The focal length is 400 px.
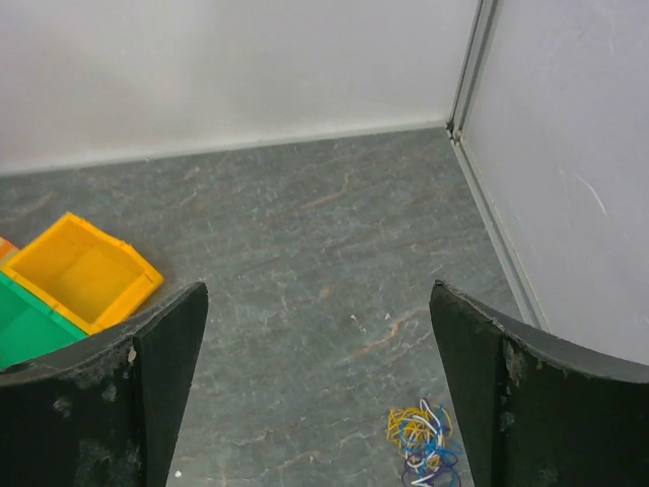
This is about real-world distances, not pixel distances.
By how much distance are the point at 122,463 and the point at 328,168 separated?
26.24 inches

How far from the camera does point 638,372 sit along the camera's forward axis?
0.066 meters

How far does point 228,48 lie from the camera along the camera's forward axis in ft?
2.116

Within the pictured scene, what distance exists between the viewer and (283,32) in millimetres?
634

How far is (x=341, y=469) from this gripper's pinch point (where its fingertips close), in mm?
389

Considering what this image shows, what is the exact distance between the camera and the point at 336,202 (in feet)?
2.227

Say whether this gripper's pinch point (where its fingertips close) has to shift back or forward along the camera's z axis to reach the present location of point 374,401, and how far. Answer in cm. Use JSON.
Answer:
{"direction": "forward", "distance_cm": 34.4}

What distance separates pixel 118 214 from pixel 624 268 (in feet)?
2.416

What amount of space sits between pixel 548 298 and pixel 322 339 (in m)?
0.316

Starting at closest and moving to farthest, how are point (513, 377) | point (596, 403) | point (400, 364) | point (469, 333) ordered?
1. point (596, 403)
2. point (513, 377)
3. point (469, 333)
4. point (400, 364)

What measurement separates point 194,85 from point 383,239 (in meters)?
0.426

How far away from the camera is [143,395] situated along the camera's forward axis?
0.097 metres

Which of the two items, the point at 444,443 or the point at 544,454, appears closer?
the point at 544,454

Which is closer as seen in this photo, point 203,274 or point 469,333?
point 469,333

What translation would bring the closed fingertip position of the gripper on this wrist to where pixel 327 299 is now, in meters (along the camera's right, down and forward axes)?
(0.008, 0.062, 0.426)

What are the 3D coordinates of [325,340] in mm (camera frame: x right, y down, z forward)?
(3, 131, 542)

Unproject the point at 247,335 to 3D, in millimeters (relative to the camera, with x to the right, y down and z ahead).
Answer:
(-104, 127, 552)

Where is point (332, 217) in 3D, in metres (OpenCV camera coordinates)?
(0.016, -0.044, 0.661)

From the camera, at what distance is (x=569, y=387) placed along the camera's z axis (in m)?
0.068

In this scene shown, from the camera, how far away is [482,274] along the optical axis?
23.03 inches

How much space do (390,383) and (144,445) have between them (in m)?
0.446

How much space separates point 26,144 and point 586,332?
97.9cm

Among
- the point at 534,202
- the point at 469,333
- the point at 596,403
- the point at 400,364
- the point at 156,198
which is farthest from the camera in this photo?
the point at 156,198

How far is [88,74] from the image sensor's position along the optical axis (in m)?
0.657

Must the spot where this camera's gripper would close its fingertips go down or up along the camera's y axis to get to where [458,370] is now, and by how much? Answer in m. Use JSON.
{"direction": "down", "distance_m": 0.020}

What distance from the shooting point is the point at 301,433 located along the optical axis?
477mm

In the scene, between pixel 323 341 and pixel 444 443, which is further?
pixel 323 341
